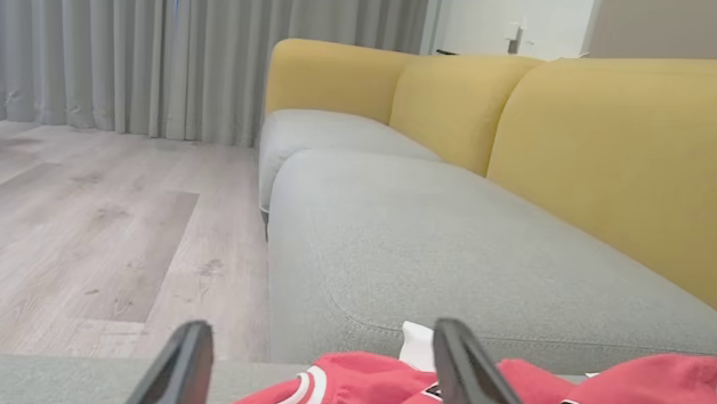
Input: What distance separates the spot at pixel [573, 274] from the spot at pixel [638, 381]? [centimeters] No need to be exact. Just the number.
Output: 37
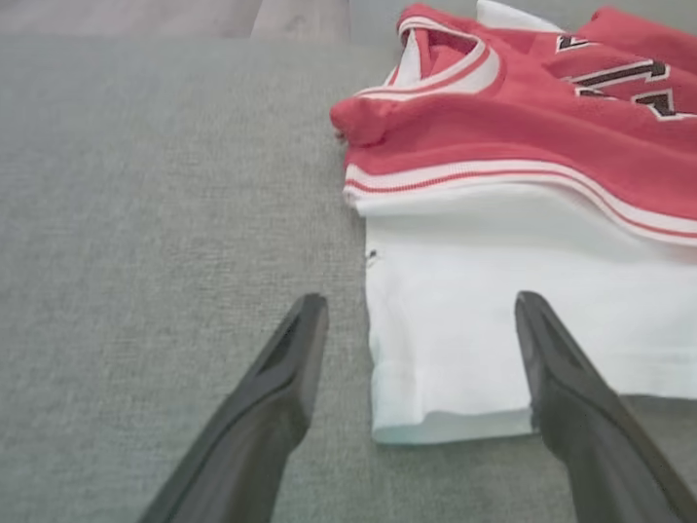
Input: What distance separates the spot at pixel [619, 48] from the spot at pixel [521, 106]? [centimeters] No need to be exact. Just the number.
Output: 13
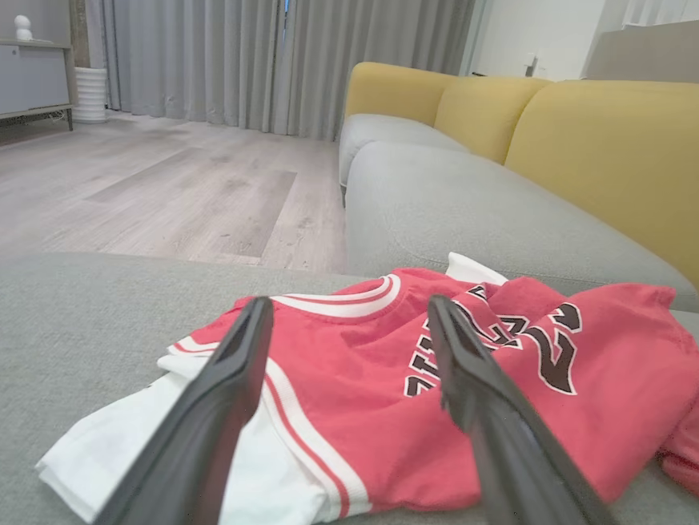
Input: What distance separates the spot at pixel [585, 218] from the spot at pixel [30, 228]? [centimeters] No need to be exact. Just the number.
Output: 153
